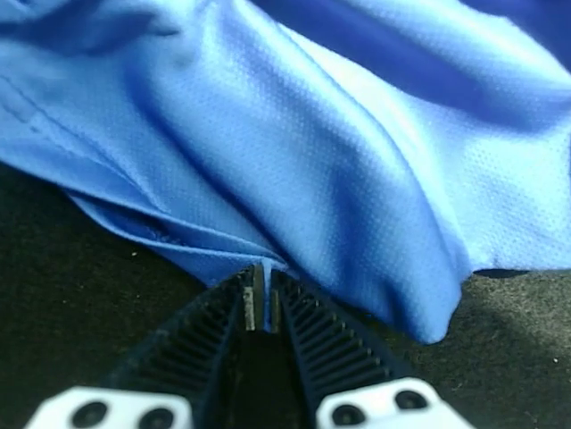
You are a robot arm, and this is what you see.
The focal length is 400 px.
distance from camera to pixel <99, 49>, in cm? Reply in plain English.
Along the camera's viewing axis, pixel <99, 49> is 12.6 centimetres out.
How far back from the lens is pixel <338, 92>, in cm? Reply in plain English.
Pixel <338, 92> appears at a camera distance of 12.2 centimetres.
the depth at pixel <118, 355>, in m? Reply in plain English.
In this image, the depth of pixel <118, 355> is roughly 0.149 metres.
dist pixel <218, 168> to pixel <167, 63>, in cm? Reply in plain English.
The Euclidean distance from pixel <218, 168> to pixel <167, 63> measures 3.5 centimetres.
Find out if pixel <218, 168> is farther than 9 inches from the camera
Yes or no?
no
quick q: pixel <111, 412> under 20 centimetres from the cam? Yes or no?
yes
